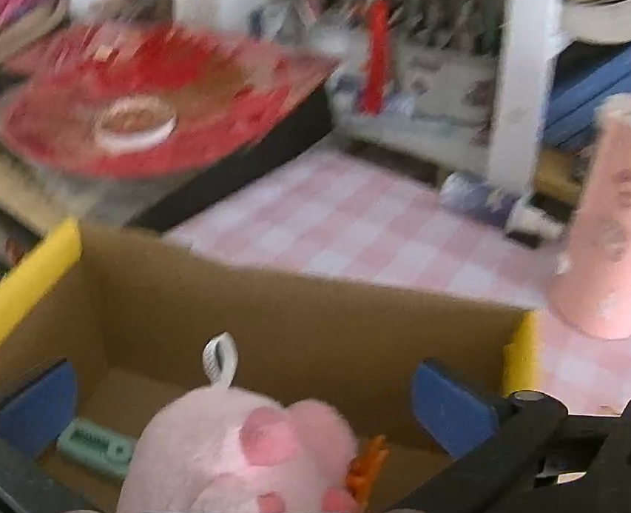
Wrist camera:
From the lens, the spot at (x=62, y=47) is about 69.8 cm away.
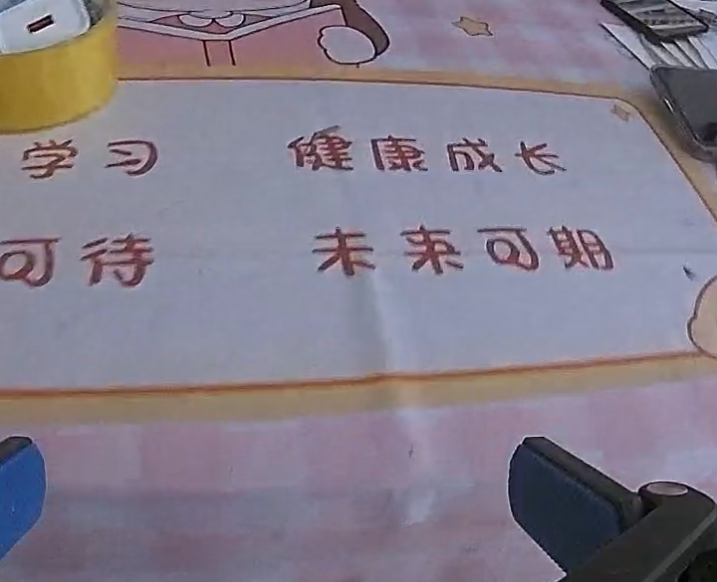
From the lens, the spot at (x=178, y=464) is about 22.3 cm away.
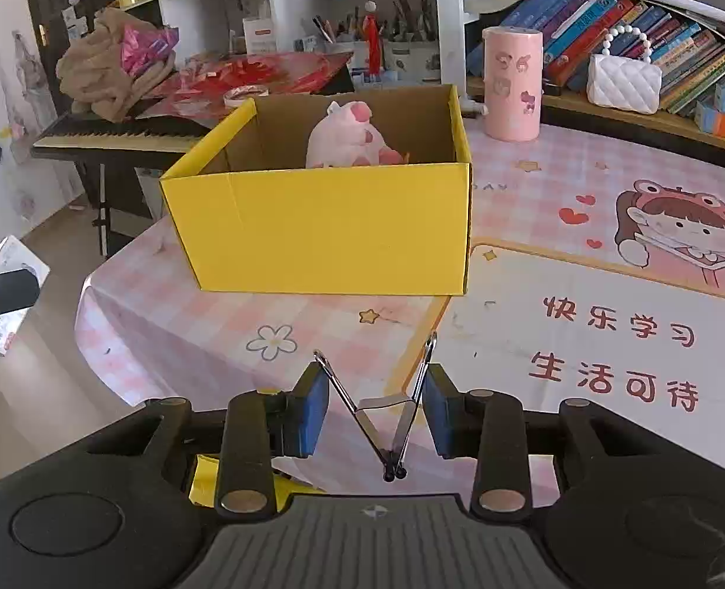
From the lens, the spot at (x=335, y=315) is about 35.5 cm away.
